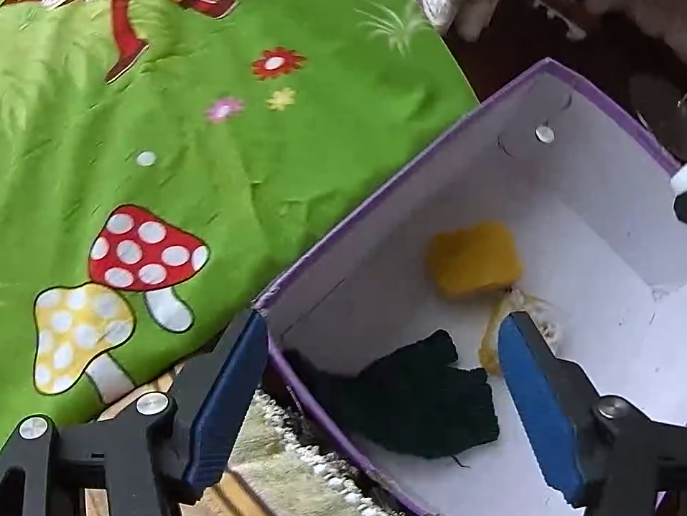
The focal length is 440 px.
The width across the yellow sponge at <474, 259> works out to 0.049 meters.
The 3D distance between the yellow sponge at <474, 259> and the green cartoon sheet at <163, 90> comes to 0.242 meters.
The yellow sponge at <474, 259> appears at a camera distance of 0.316 meters.
